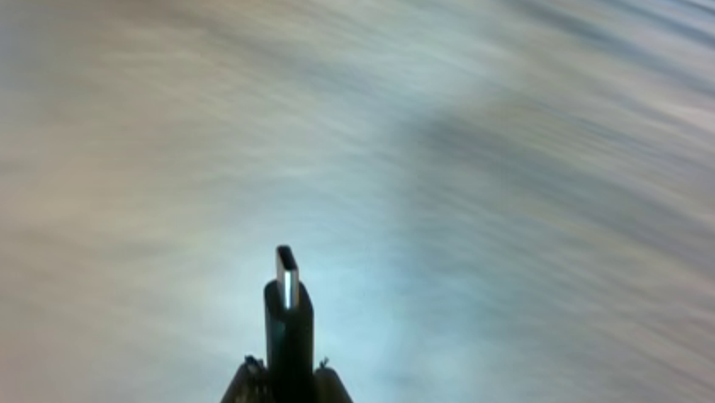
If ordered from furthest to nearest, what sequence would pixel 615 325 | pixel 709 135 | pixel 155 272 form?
pixel 155 272 > pixel 615 325 > pixel 709 135

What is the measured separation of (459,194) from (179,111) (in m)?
0.10

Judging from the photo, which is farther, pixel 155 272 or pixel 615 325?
pixel 155 272

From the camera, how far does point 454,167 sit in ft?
0.57

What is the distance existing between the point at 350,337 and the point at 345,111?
0.09 m

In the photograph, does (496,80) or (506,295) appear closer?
(496,80)

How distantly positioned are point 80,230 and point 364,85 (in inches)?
5.78

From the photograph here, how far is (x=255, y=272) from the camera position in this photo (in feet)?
0.69

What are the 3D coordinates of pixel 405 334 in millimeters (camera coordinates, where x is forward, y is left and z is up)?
(200, -17, -47)

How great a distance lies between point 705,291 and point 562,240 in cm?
4.0

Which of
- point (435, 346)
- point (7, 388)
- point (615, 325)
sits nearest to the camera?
point (615, 325)

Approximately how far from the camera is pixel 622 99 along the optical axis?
155mm

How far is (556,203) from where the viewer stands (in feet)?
0.56

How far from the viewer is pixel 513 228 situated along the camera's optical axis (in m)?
0.18

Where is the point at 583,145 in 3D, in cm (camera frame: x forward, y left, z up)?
(16.1, -6.3, 1.6)

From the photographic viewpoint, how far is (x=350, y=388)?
0.22m

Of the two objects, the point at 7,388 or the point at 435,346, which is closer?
the point at 435,346

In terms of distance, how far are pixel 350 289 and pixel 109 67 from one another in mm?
123

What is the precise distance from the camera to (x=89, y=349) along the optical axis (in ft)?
0.85

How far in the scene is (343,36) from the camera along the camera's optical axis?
17.0 cm

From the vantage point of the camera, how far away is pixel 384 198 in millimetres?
185

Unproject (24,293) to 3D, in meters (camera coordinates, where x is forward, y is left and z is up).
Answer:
(0.261, 0.166, -0.046)

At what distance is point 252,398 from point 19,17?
0.659 feet
